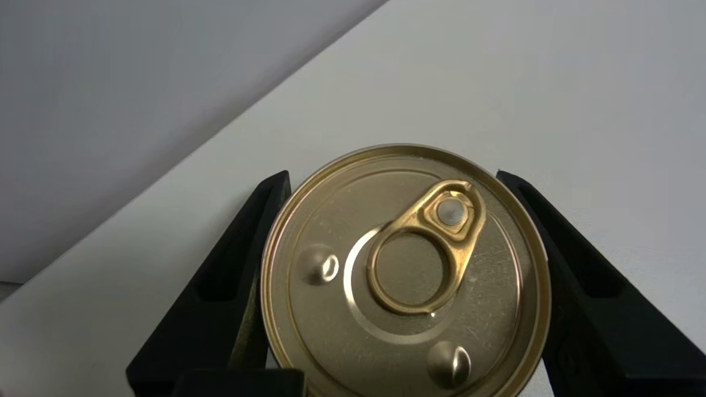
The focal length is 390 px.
- the small round tin can @ (406,275) camera distance: 0.092 metres.
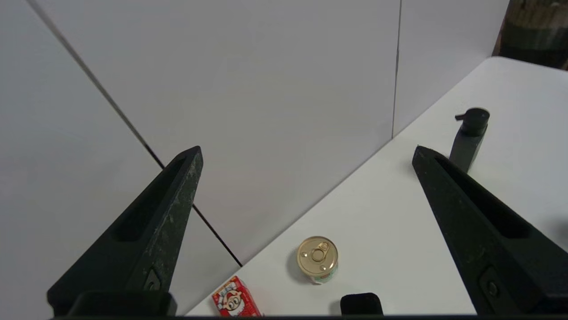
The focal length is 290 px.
- point (279,34) camera distance: 0.337 metres.
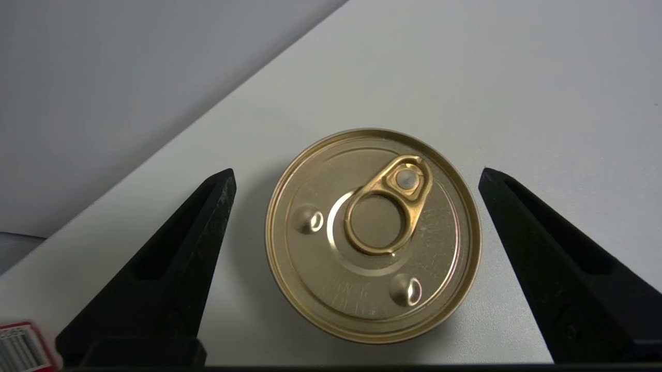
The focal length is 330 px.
- the can @ (372,234) camera distance: 0.111 metres.
